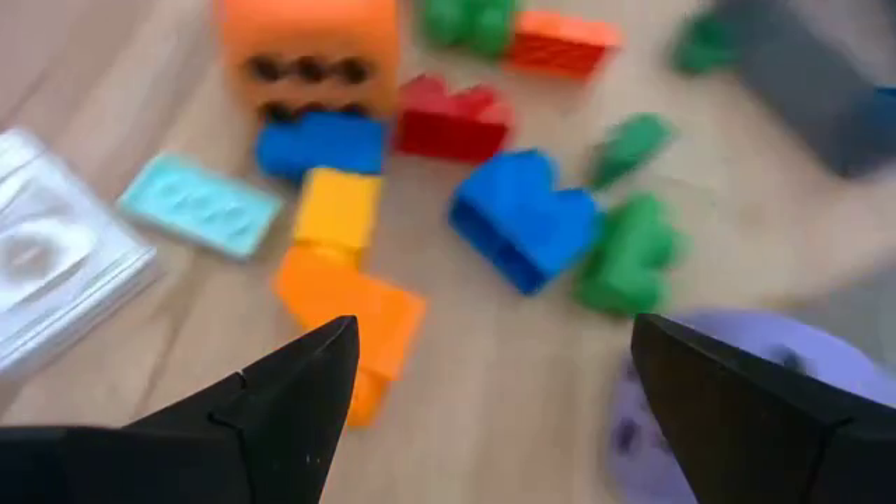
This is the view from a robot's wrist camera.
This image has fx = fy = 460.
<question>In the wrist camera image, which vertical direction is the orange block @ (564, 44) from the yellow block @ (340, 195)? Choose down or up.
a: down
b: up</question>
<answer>b</answer>
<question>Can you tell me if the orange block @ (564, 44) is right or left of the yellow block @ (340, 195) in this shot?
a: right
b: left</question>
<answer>a</answer>
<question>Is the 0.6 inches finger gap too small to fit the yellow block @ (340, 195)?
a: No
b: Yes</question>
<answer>b</answer>
